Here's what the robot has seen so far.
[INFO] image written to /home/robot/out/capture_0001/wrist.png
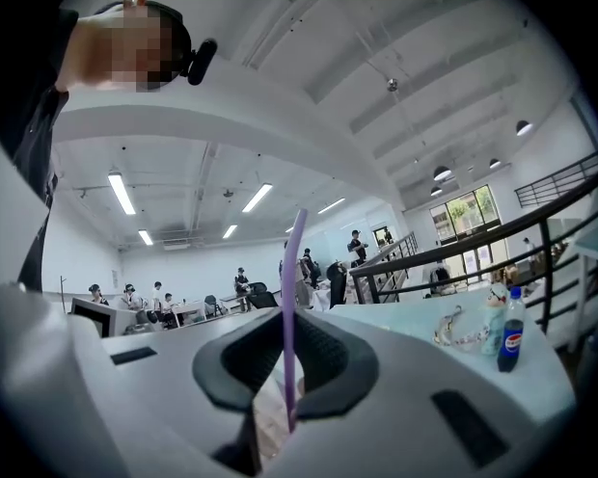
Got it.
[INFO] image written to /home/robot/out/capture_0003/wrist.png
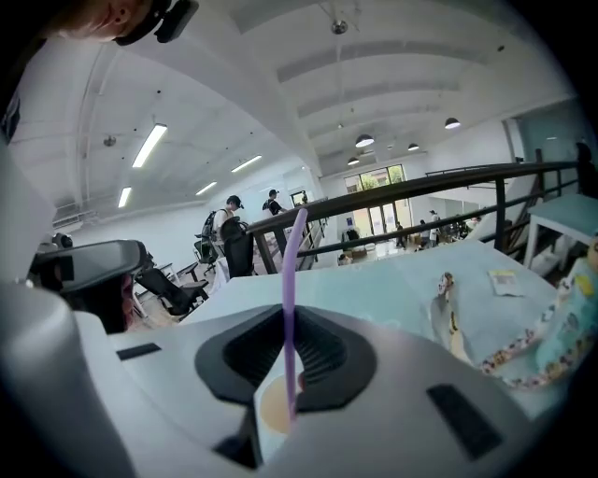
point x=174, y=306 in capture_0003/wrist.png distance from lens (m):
1.3
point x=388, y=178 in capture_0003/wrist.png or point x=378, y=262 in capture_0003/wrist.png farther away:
point x=388, y=178 in capture_0003/wrist.png
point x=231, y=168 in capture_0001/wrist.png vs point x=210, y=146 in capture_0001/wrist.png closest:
point x=210, y=146 in capture_0001/wrist.png
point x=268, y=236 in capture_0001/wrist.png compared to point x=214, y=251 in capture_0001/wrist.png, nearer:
point x=214, y=251 in capture_0001/wrist.png
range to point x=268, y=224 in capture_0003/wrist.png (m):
0.8
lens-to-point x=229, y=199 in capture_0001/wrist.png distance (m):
4.1
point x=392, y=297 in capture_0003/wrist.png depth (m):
0.3
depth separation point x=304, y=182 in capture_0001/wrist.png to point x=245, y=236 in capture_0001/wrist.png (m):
1.3
